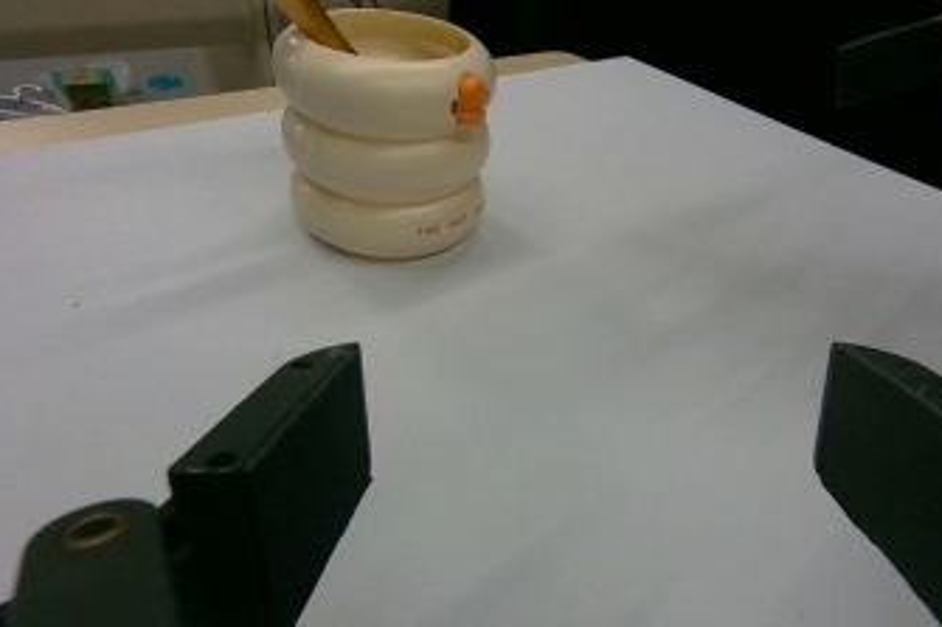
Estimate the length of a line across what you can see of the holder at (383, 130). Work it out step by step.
Actual size ≈ 9.8 cm
Edge pixels: (282, 122), (489, 142)
Apparent size = √((489 - 282)² + (142 - 122)²) = 208 px
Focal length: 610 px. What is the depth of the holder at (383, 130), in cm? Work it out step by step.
Depth = focal length · actual size / apparent size = 610 · 9.8 / 208 = 28.7 cm
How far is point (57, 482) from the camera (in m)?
0.196
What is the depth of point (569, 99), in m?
0.545
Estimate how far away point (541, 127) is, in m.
0.487
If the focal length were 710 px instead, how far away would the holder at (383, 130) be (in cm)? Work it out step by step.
Depth = focal length · actual size / apparent size = 710 · 9.8 / 208 = 33.5 cm
